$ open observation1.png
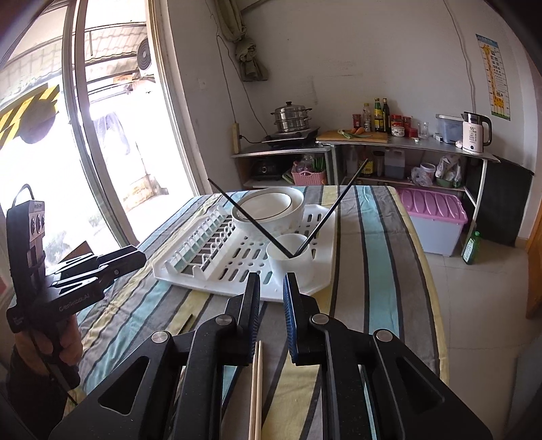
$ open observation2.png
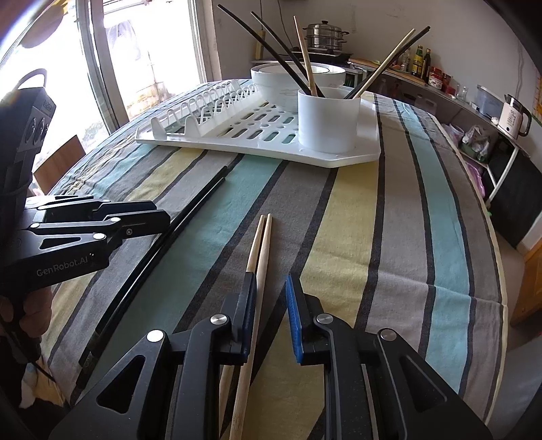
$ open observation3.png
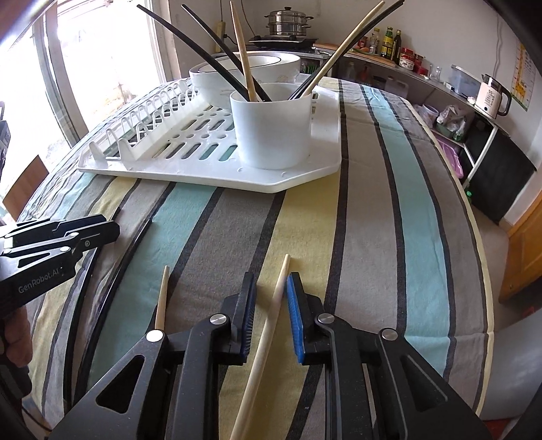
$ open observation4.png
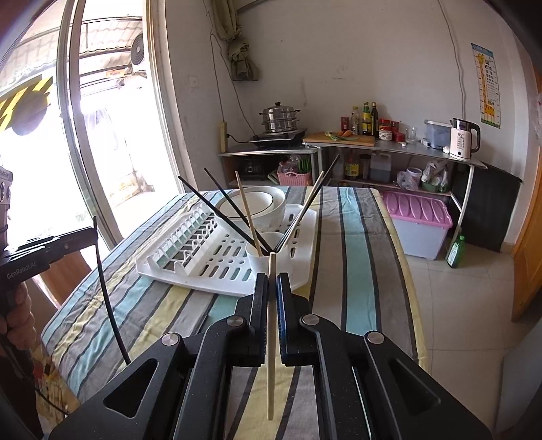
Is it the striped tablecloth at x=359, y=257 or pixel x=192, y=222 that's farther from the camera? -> Pixel x=192, y=222
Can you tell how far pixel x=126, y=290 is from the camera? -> 0.355 m
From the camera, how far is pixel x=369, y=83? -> 1.124 m
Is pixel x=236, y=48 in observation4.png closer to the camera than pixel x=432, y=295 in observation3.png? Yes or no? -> No
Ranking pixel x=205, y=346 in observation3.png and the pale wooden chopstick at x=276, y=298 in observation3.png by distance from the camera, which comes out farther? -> The pale wooden chopstick at x=276, y=298 in observation3.png
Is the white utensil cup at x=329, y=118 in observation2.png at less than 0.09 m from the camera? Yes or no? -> No
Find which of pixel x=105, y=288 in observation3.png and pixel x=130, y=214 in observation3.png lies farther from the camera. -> Pixel x=130, y=214 in observation3.png
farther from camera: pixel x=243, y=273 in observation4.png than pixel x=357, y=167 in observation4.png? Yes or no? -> No
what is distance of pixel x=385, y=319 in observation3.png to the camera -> 0.109 m
